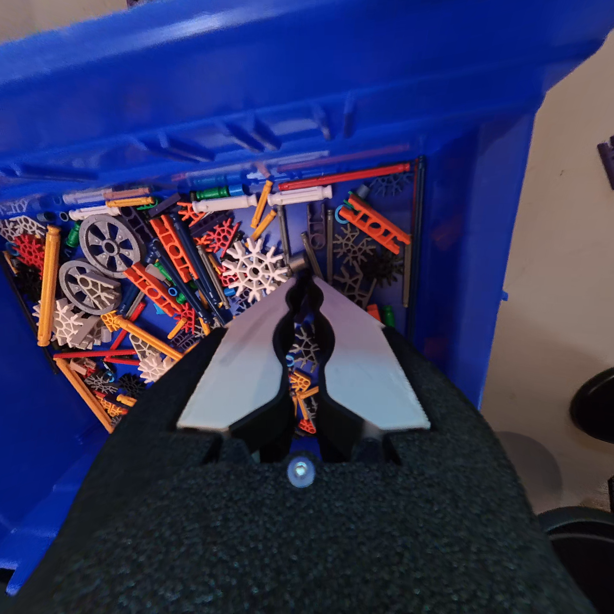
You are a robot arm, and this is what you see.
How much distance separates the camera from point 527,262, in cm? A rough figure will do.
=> 14 centimeters
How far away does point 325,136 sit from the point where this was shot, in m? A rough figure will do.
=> 0.08 meters
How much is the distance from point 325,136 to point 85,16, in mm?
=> 141 millimeters
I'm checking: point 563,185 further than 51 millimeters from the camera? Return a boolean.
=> true
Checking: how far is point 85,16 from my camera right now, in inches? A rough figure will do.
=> 5 inches
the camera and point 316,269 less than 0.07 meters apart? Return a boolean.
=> false
